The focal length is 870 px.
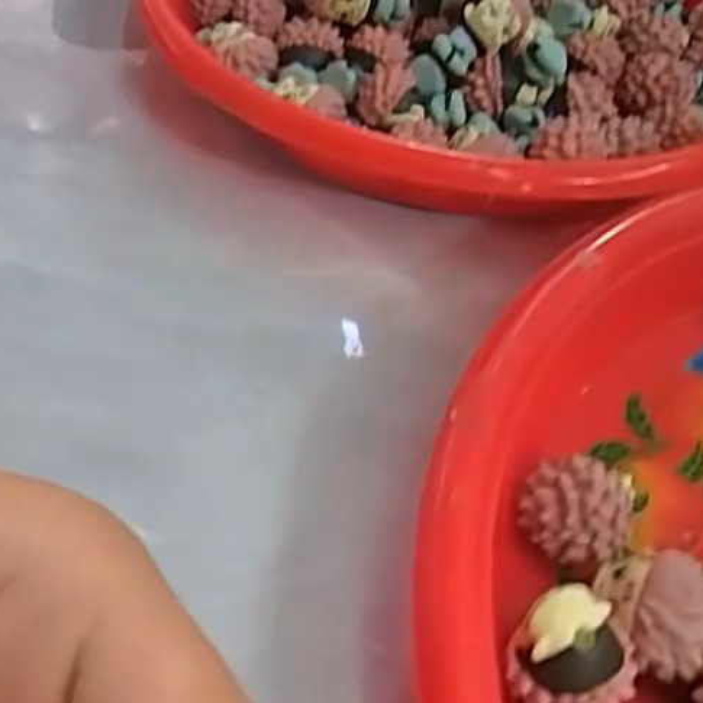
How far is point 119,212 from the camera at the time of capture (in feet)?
0.72

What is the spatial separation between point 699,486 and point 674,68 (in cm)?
11.9

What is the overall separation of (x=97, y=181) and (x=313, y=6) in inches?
3.11

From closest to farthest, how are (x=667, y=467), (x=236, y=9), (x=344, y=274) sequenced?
(x=667, y=467), (x=344, y=274), (x=236, y=9)

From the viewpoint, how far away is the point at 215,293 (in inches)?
8.17

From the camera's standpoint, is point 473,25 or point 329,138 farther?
point 473,25

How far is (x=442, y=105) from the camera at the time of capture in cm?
23.6

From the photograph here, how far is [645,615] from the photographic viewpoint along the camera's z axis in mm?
149

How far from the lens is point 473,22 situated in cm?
23.2

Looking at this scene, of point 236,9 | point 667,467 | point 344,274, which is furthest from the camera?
point 236,9

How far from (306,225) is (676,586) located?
121 millimetres

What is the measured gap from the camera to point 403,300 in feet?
0.69

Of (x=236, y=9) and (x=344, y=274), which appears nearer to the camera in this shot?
(x=344, y=274)

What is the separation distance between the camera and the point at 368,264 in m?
0.22

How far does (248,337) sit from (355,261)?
0.04 meters

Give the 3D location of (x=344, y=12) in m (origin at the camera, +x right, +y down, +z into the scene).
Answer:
(-0.002, -0.096, 0.239)

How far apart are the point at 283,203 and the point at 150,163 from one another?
40 mm

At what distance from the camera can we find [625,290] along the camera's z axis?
0.628 feet

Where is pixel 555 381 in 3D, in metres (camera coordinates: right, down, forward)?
(0.042, 0.006, 0.186)

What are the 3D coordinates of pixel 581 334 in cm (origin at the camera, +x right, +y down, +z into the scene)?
(4.8, -0.4, 18.7)

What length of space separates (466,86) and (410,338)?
80mm

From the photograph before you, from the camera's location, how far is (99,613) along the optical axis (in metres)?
0.10

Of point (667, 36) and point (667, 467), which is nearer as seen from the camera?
point (667, 467)
